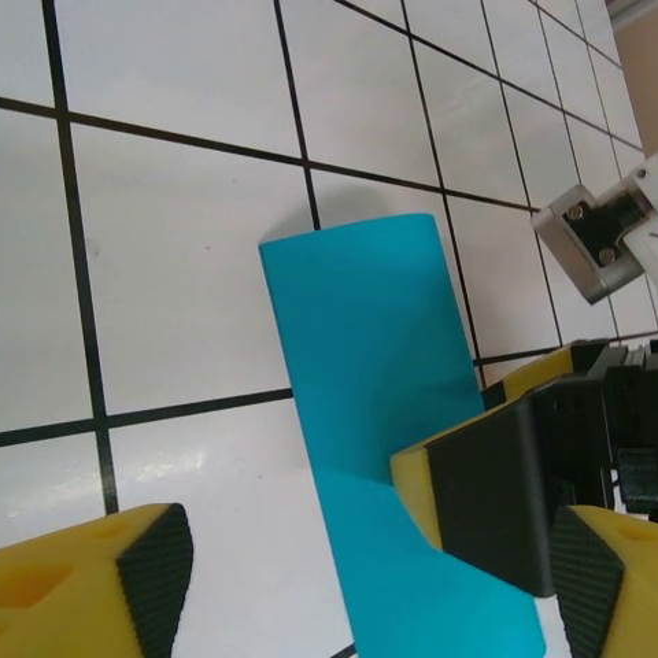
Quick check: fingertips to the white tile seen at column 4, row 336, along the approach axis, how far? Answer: Still 65 mm.
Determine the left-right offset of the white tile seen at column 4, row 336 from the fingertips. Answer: 102 mm to the left.
